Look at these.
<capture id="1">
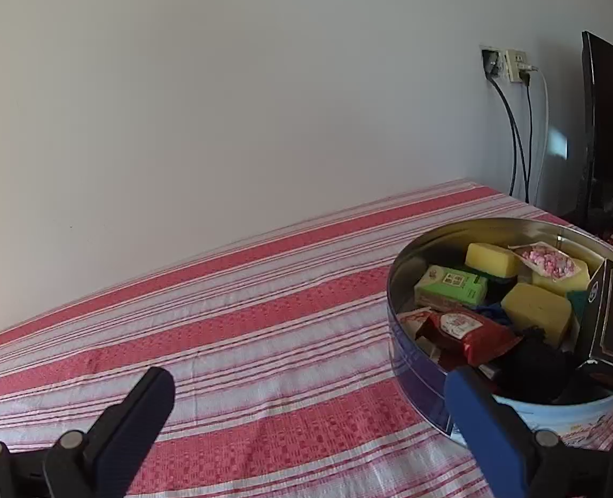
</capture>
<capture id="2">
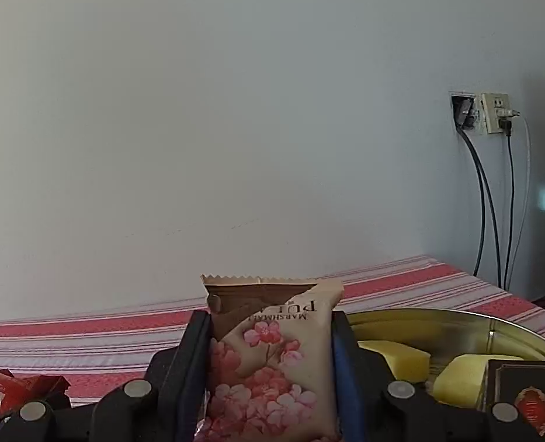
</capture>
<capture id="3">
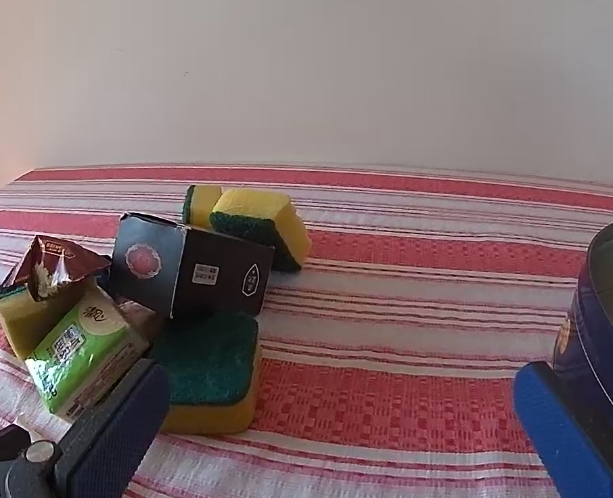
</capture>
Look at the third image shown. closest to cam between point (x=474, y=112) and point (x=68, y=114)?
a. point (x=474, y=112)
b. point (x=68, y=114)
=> a
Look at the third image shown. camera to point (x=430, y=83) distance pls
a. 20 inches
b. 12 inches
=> a
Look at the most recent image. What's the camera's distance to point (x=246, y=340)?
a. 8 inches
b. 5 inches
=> a
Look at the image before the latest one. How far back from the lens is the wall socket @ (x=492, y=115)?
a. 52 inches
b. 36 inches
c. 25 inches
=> c
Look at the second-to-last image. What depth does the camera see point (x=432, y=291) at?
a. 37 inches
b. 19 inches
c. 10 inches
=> b
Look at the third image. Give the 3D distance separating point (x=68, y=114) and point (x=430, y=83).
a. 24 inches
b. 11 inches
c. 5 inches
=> a
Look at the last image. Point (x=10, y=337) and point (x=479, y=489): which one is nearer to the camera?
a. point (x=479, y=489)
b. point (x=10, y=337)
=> a
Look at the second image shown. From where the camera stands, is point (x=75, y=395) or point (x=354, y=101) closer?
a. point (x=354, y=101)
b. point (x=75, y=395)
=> b
